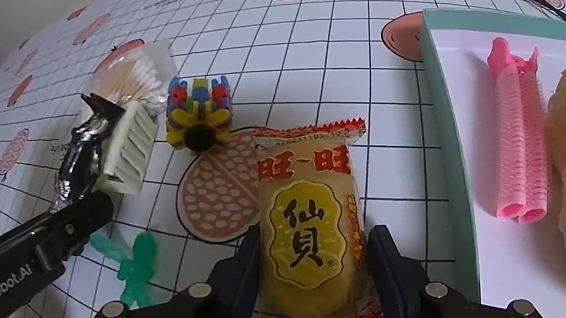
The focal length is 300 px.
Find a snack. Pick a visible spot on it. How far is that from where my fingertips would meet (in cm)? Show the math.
Where the fingertips would meet: at (316, 238), depth ≈ 12.9 cm
Snack: at (315, 277), depth ≈ 10.2 cm
Ahead = object depth − fingertip depth = 10.2 − 12.9 = -2.7 cm
Right of the fingertips ≈ -0.1 cm
Down from the fingertips ≈ 0.7 cm
Distance = √(ahead² + right² + down²) = √((-2.7)² + (-0.1)² + 0.7²) = 2.8 cm
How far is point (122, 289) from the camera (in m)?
0.13
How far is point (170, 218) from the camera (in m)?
0.15
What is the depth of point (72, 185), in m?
0.12
